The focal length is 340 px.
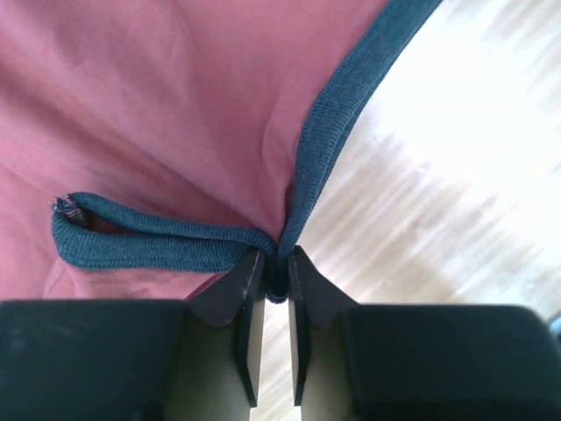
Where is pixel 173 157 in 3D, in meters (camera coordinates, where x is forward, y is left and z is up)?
(0.181, 0.057, 0.028)

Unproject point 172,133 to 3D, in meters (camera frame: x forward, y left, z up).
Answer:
(0.178, 0.057, 0.040)

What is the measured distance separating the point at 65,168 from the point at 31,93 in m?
0.04

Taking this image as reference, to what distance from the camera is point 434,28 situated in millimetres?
163

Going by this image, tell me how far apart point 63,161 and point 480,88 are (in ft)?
0.74

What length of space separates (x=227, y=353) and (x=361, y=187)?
15.6 centimetres

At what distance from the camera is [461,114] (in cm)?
17.6

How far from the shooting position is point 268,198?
0.18m

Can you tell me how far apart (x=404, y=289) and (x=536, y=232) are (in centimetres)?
8.3

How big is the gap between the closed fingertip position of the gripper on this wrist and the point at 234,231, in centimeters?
3.9

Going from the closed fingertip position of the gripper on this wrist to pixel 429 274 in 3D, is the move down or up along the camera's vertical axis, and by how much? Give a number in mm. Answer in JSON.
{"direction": "down", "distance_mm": 22}

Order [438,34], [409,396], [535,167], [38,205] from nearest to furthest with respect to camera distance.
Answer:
[409,396], [438,34], [535,167], [38,205]

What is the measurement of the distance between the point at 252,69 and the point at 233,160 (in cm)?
4.8

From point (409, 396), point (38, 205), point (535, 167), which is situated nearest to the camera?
point (409, 396)

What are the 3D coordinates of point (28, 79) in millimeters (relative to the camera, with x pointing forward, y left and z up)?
(180, 134, 69)

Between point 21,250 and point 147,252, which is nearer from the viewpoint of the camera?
point 147,252

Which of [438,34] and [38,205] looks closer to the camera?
[438,34]

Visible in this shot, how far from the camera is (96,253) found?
189mm

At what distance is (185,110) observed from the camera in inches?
6.98

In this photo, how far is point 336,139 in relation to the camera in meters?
0.17

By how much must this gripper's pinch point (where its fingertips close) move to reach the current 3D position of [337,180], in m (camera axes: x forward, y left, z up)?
(0.045, -0.034, 0.035)

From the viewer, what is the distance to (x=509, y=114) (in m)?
0.17

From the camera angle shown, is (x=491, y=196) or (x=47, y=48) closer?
(x=47, y=48)

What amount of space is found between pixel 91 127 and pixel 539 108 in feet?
0.77

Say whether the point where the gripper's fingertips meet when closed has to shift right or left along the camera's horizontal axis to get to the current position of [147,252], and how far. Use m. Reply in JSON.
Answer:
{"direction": "left", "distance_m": 0.071}

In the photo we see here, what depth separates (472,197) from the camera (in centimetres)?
19.3

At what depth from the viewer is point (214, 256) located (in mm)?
183
